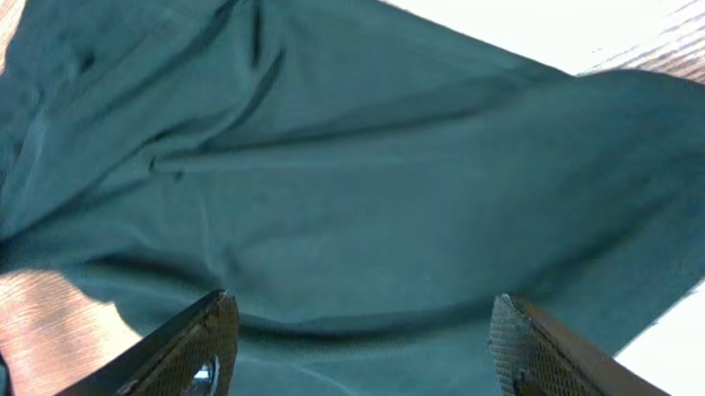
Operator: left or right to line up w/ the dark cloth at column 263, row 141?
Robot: Left
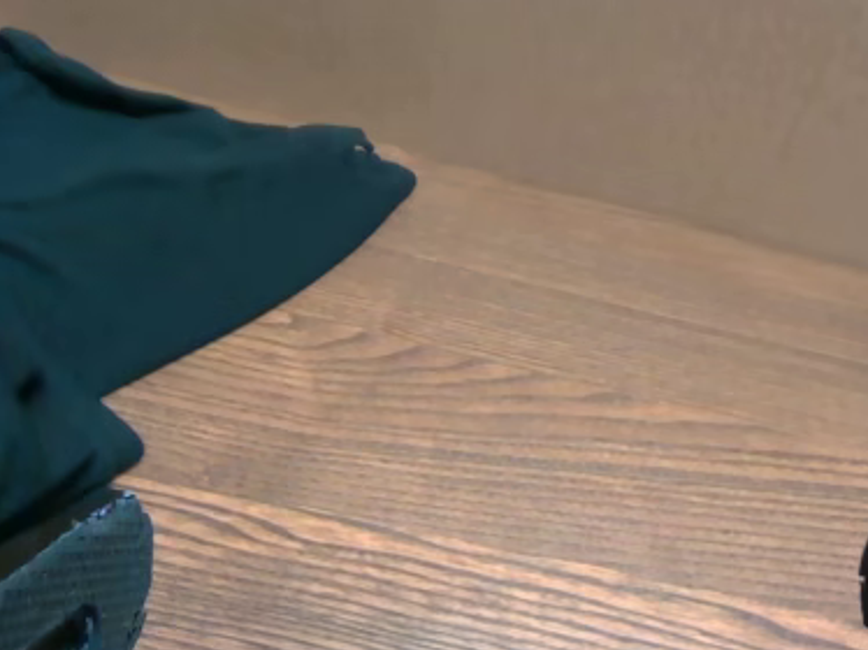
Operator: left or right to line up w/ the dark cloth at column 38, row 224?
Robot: Left
